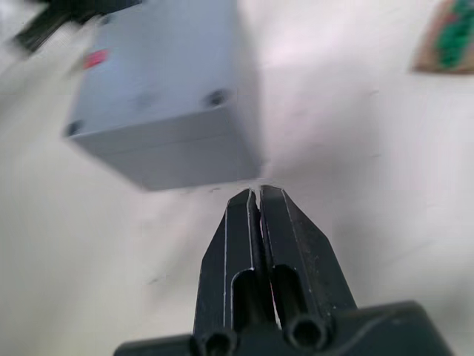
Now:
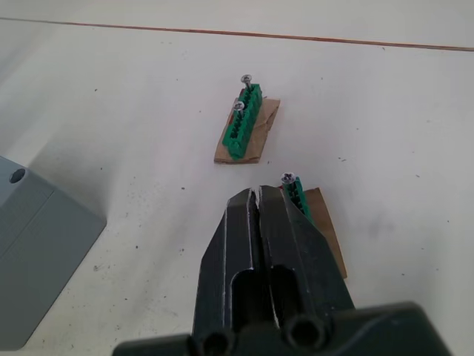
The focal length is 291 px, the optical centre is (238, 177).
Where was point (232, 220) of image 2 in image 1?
on the gripper
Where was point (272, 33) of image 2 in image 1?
out of view
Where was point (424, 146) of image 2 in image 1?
out of view
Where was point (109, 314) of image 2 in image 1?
hidden
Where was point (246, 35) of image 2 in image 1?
out of view
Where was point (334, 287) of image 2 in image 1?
on the gripper
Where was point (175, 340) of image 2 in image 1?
on the gripper
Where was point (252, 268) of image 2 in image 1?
on the gripper
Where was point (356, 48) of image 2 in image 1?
out of view
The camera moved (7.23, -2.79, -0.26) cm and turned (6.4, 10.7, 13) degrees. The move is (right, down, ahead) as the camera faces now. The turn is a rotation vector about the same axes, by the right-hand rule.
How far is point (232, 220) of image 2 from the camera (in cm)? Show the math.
Same point in image 1: it moves with the camera, so can't triangulate
Estimated depth ≈ 7.8 cm
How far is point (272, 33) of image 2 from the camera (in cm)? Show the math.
Same point in image 1: out of view, so can't triangulate
Estimated depth ≈ 20.9 cm
